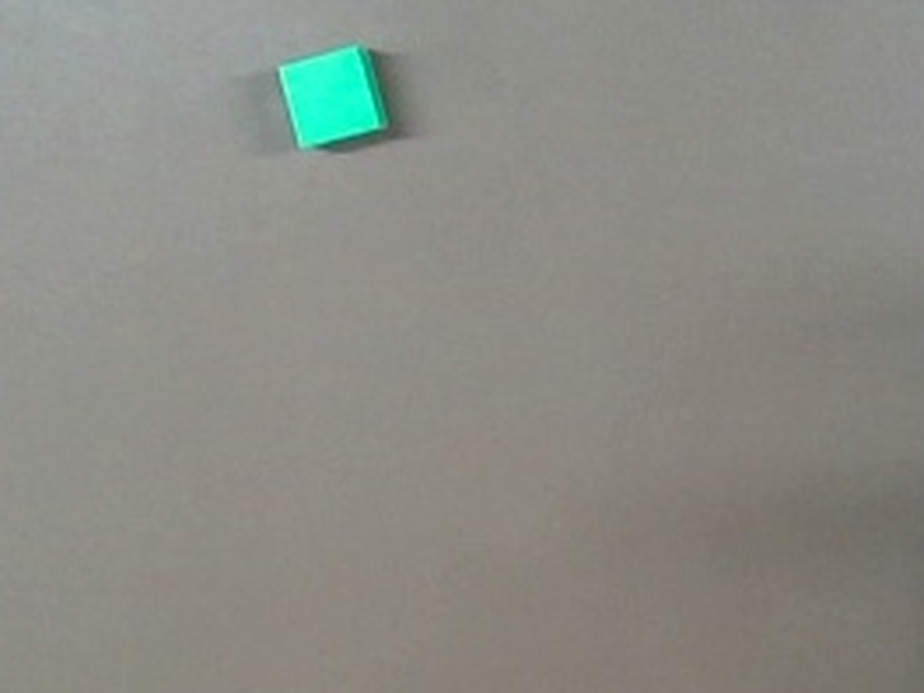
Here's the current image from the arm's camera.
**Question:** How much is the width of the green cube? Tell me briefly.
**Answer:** 3.8cm, roughly.

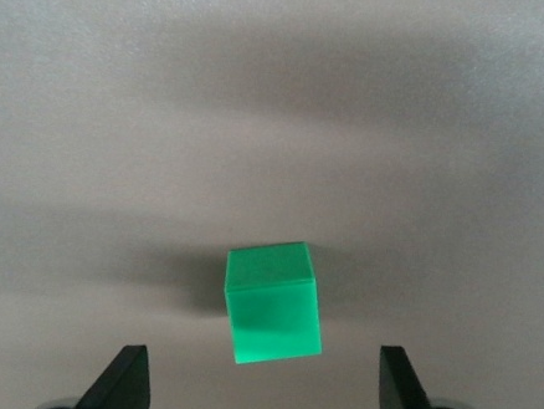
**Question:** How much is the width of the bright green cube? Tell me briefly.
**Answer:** 3.2cm, roughly.

